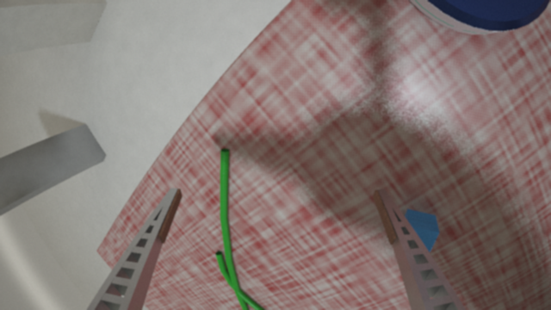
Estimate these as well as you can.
Q: How far does the cube at (424, 226) lie from the point of view of this shot? (in m) A rough figure will do.
A: 0.14
Q: Of the two, point (322, 70) and point (290, 172), which one is farther back?
A: point (290, 172)
Q: What's the length of the vector from point (198, 298) to the cube at (424, 226)? (in m) A rough figure will do.
A: 0.26
Q: Camera distance of point (354, 32)? (in m) A rough figure will do.
A: 0.13
Q: i need the depth for point (415, 185)
(in m) A rough figure will do.
A: 0.15
Q: Distance, point (311, 49) to point (290, 172)? (in m) A rough figure will do.
A: 0.08
Q: what is distance of point (95, 145) to the camera
(in m) A rough figure will do.
A: 1.34
Q: Point (311, 49) — depth? (in m) A rough figure will do.
A: 0.15
